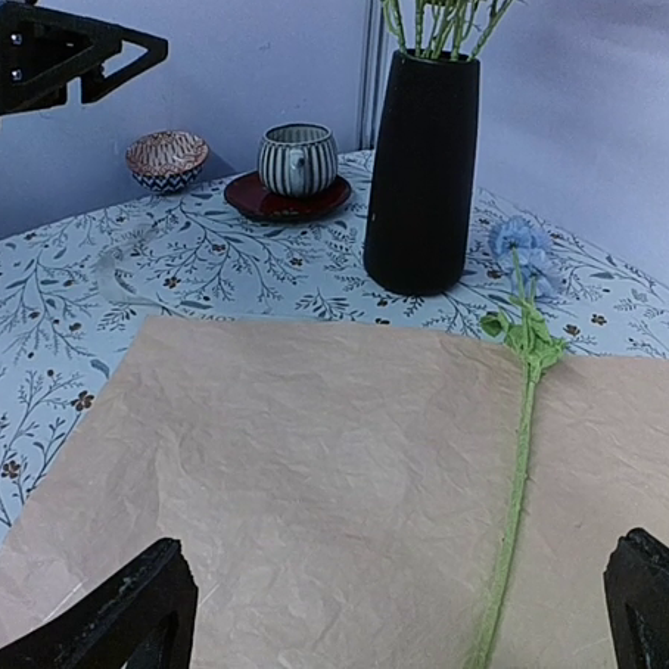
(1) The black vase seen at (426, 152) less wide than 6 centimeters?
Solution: No.
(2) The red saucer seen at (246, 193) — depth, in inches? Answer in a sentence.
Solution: The camera is separated from the red saucer seen at (246, 193) by 23.4 inches.
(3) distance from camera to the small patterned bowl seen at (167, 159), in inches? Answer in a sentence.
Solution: The small patterned bowl seen at (167, 159) sits 24.4 inches from the camera.
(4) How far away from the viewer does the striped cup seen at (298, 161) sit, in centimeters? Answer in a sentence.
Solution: The distance from the camera to the striped cup seen at (298, 161) is 53.9 centimeters.
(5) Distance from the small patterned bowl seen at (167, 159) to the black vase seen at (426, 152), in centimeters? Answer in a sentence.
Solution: The distance separating the black vase seen at (426, 152) and the small patterned bowl seen at (167, 159) is roughly 41.9 centimeters.
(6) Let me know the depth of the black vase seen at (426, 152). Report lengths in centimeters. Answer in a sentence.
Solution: The estimated depth of the black vase seen at (426, 152) from the camera is 38.5 centimeters.
